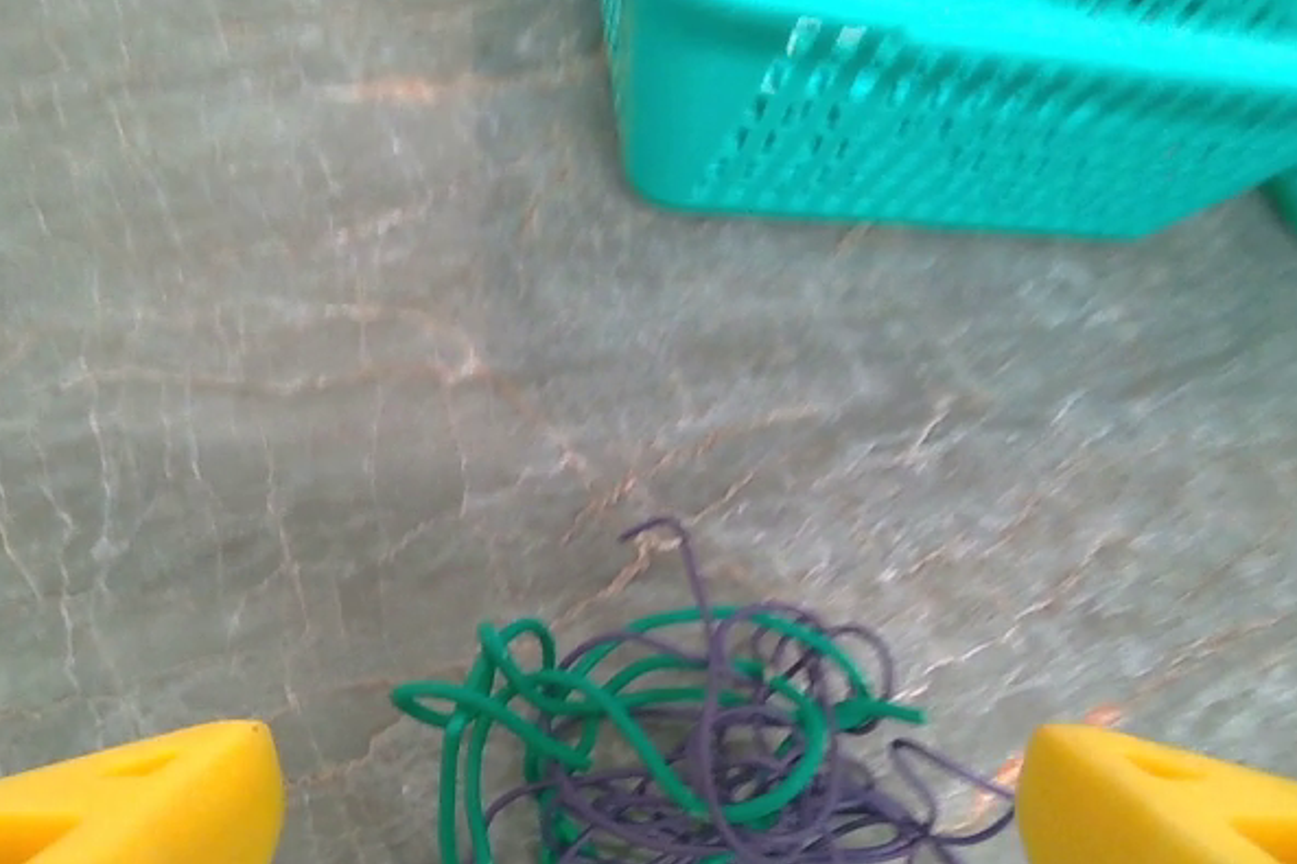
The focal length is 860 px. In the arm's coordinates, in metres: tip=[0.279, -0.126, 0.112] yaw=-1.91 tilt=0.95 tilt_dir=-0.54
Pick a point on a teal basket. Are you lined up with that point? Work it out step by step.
Teal basket: pixel (838, 88)
Going straight down, the gripper lands at: (529, 820)
Error right in the image ≈ 0.056 m
Error up in the image ≈ 0.153 m
Image right, in the arm's axes = (cos(yaw), sin(yaw)) = (cos(-1.91), sin(-1.91)) = (-0.333, -0.943)
Image up, in the arm's axes = (-sin(yaw), cos(yaw)) = (0.943, -0.333)
Move = error right * image right + error up * image up = 0.056 * (-0.333, -0.943) + 0.153 * (0.943, -0.333) = (0.126, -0.104) m
Target = tip + move = (0.279, -0.126) + (0.126, -0.104) = (0.405, -0.230) m
Distance to move = sqrt(0.126^2 + (-0.104)^2) = 0.163 m
Lined up (within 0.02 m)? 0.163 >= 0.02, so no
